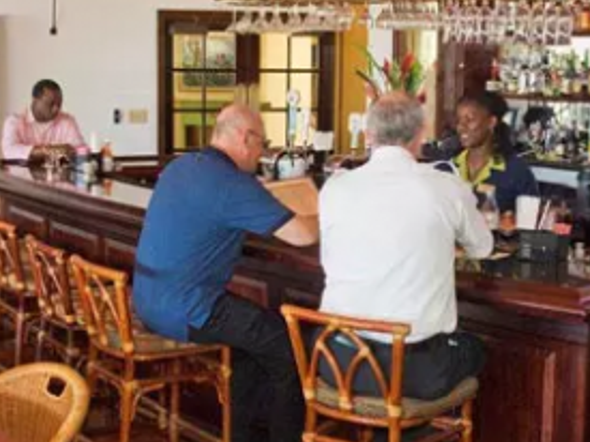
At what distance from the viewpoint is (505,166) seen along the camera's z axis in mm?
6112

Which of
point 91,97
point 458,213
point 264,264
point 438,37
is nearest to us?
point 458,213

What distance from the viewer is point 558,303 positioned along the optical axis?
3.89 m

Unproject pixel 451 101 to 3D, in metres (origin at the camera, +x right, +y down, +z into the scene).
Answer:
(1.06, -0.80, 8.83)

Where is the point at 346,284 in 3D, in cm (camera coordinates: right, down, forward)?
(16, 20, 405)

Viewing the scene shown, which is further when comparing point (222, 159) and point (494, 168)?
point (494, 168)

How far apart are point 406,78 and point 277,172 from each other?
36.4 inches

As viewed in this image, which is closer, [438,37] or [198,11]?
[438,37]

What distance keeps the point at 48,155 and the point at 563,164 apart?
3234 mm

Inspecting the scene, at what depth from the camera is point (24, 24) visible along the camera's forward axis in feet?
34.8

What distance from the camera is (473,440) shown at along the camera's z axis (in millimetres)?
4348

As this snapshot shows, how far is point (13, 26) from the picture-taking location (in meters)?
10.6

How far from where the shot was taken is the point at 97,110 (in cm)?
1096

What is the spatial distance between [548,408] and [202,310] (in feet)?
4.18

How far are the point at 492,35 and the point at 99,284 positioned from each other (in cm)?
242

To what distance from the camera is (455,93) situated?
28.9 ft

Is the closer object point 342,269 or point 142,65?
point 342,269

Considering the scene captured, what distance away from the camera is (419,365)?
3.93 meters

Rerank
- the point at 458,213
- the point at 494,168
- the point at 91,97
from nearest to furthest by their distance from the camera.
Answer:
the point at 458,213 < the point at 494,168 < the point at 91,97

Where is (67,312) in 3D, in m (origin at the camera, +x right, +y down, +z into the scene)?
(-0.88, 0.35, 5.10)

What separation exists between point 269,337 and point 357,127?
8.83ft

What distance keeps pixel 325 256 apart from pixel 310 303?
801 mm

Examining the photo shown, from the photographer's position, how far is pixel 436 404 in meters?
3.95
